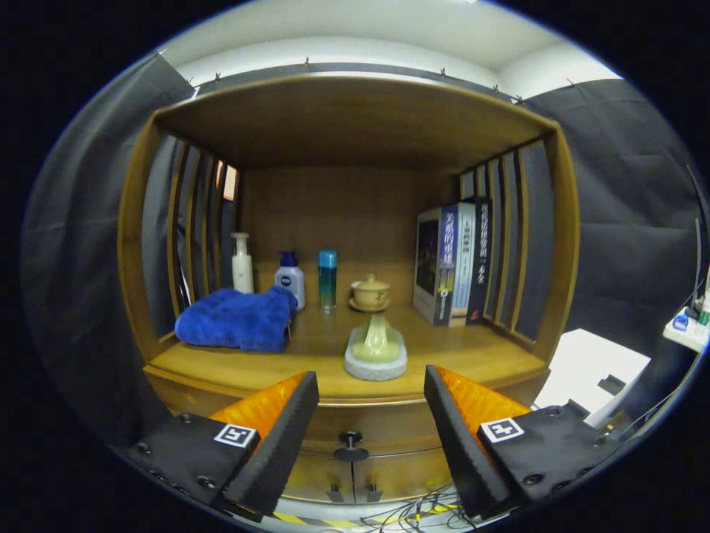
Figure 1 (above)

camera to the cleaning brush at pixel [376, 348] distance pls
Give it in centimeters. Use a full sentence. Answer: Along the camera's viewing axis, the cleaning brush at pixel [376, 348] is 24 cm out.
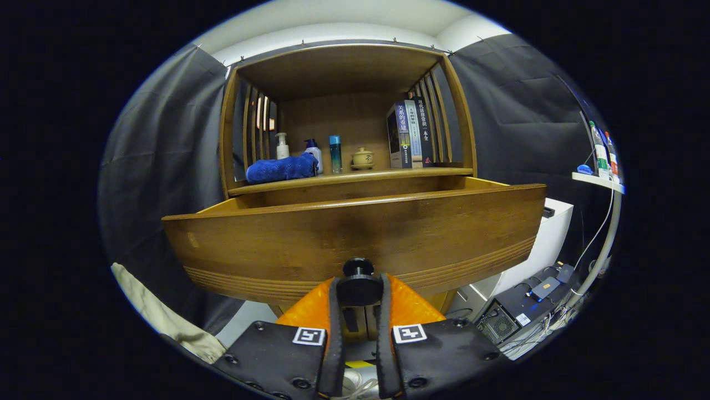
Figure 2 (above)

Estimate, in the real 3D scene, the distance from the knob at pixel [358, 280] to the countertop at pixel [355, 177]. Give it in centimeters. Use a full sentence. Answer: Measured point to point, the knob at pixel [358, 280] and the countertop at pixel [355, 177] are 22 cm apart.
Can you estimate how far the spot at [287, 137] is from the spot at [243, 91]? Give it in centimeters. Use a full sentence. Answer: The Euclidean distance from the spot at [243, 91] to the spot at [287, 137] measures 79 cm.
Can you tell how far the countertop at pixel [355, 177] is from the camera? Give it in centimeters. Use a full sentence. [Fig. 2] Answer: Judging by eye, the countertop at pixel [355, 177] is 30 cm from the camera.
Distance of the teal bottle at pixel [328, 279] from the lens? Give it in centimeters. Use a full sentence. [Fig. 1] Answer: The teal bottle at pixel [328, 279] appears at a camera distance of 45 cm.
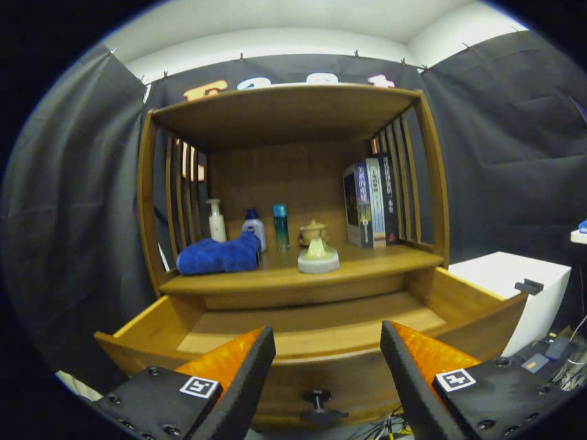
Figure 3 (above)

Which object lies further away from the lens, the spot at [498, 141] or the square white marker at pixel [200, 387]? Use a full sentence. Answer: Ranking the spot at [498, 141] and the square white marker at pixel [200, 387] by depth, the farther comes out as the spot at [498, 141].
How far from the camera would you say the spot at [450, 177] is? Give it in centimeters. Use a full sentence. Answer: The range from the camera to the spot at [450, 177] is 99 cm.
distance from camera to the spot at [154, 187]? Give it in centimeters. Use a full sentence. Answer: The spot at [154, 187] appears at a camera distance of 100 cm.
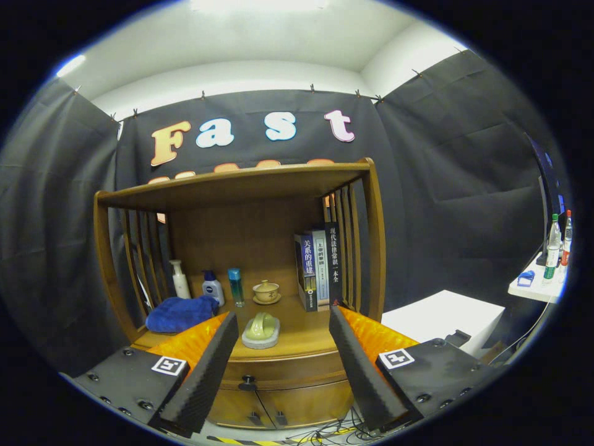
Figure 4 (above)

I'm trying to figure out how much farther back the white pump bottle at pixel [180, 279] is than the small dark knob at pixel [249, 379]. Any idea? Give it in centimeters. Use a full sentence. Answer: The distance from the camera to the white pump bottle at pixel [180, 279] exceeds that to the small dark knob at pixel [249, 379] by 23 cm.
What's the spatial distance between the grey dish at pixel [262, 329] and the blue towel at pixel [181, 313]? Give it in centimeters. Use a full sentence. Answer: The grey dish at pixel [262, 329] and the blue towel at pixel [181, 313] are 20 cm apart.
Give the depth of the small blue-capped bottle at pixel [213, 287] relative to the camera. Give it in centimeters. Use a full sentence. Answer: The distance from the camera to the small blue-capped bottle at pixel [213, 287] is 51 cm.
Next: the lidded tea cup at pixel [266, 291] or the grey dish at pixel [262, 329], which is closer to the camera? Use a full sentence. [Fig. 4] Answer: Out of the lidded tea cup at pixel [266, 291] and the grey dish at pixel [262, 329], closest to the camera is the grey dish.
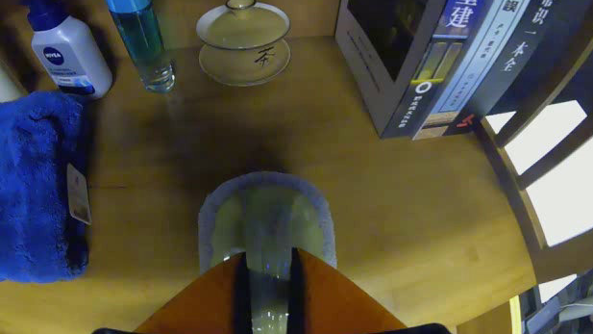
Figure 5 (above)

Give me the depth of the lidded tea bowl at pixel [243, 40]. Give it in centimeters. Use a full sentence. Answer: The camera depth at the lidded tea bowl at pixel [243, 40] is 21 cm.
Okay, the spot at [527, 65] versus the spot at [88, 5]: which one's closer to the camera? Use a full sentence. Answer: Of the spot at [527, 65] and the spot at [88, 5], nearest the camera position is the spot at [527, 65].
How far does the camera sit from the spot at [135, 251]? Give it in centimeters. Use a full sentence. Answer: Relative to the camera, the spot at [135, 251] sits at a depth of 19 cm.
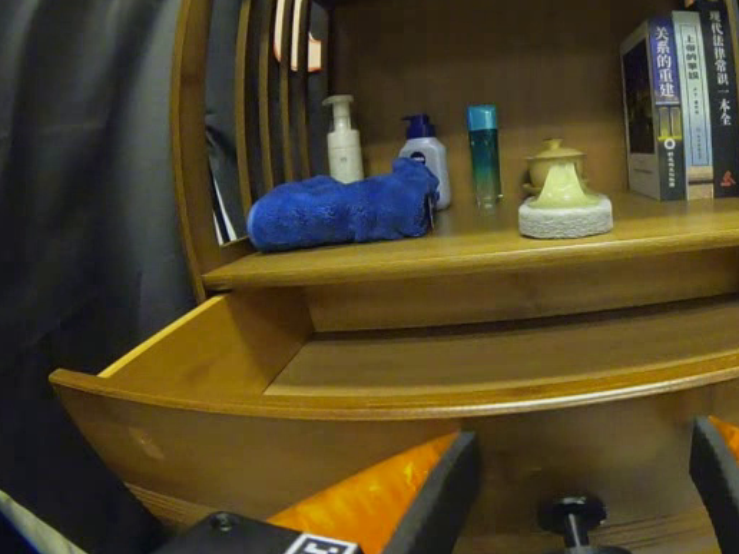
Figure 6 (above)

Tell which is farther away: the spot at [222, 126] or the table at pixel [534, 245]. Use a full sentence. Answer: In terms of distance to the camera, between the spot at [222, 126] and the table at pixel [534, 245] the larger belongs to the spot at [222, 126].
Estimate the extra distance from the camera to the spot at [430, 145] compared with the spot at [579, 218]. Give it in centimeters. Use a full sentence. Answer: The depth offset of the spot at [430, 145] relative to the spot at [579, 218] is 24 cm.
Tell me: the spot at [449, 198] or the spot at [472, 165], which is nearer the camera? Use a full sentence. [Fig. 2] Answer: Out of the spot at [449, 198] and the spot at [472, 165], closest to the camera is the spot at [449, 198].
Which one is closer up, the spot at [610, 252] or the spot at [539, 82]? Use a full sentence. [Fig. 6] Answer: Between the spot at [610, 252] and the spot at [539, 82], the lens is nearest to the spot at [610, 252].
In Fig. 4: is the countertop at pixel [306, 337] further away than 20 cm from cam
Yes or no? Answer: Yes
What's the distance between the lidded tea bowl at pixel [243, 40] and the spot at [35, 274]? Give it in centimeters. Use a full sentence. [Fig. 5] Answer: The distance of the lidded tea bowl at pixel [243, 40] from the spot at [35, 274] is about 24 cm.
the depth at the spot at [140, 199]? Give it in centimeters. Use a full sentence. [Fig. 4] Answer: The camera depth at the spot at [140, 199] is 31 cm.
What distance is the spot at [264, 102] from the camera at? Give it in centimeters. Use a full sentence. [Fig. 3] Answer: The spot at [264, 102] lies at roughly 37 cm from the camera.
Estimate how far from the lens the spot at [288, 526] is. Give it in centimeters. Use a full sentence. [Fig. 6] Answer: The camera depth at the spot at [288, 526] is 10 cm.
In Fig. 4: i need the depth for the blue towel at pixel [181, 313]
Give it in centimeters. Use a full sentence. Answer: Judging by eye, the blue towel at pixel [181, 313] is 36 cm from the camera.
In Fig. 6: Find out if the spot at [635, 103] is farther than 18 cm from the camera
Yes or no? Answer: Yes
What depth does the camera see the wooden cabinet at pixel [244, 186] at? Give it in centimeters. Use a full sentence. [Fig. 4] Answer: The distance between the lens and the wooden cabinet at pixel [244, 186] is 37 cm.
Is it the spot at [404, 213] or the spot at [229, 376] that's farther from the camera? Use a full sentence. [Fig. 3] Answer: Ranking the spot at [404, 213] and the spot at [229, 376] by depth, the farther comes out as the spot at [404, 213].
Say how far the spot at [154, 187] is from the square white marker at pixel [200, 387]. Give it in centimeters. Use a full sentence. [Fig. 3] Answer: Measured in 3D, the distance from the spot at [154, 187] to the square white marker at pixel [200, 387] is 120 cm.
